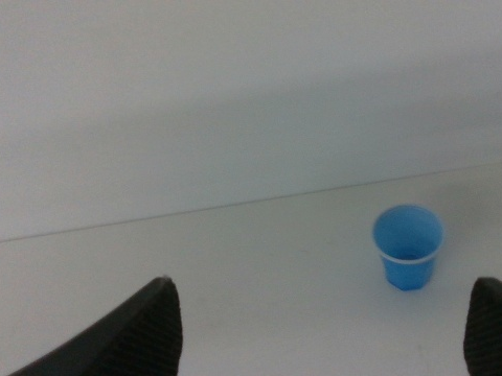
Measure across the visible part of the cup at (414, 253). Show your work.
Real size ≈ 8.8 cm
Edge pixels: (399, 206), (425, 284)
Apparent size = √((425 − 399)² + (284 − 206)²) = 82 px
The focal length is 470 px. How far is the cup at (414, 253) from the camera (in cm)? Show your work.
Distance from the camera = focal length × real size / apparent size = 470 × 8.8 / 82 = 50.4 cm
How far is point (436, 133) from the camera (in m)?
0.555
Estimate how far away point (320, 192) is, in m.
0.621
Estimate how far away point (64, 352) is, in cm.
8.2
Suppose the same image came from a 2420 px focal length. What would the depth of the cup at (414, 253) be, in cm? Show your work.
Distance from the camera = focal length × real size / apparent size = 2420 × 8.8 / 82 = 259.7 cm
